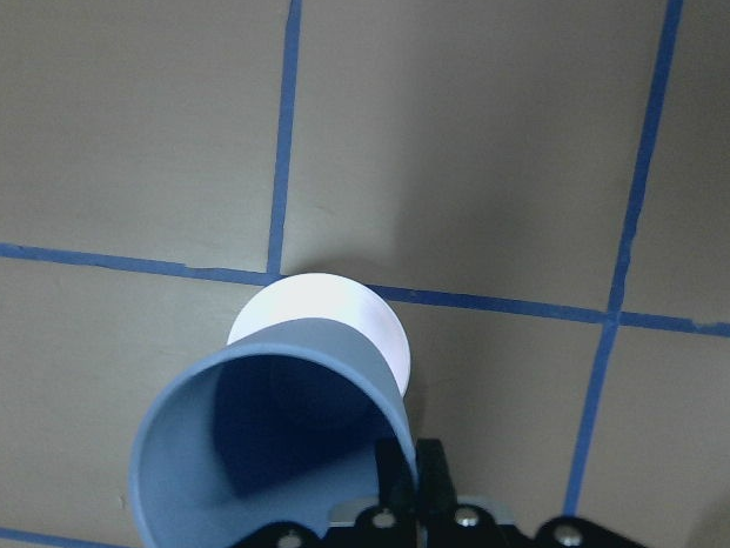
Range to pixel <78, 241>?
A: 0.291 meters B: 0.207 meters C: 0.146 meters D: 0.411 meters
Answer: D
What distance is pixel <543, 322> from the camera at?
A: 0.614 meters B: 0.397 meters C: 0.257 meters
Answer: B
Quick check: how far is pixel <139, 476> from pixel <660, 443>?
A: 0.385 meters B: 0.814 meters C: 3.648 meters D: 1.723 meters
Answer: A
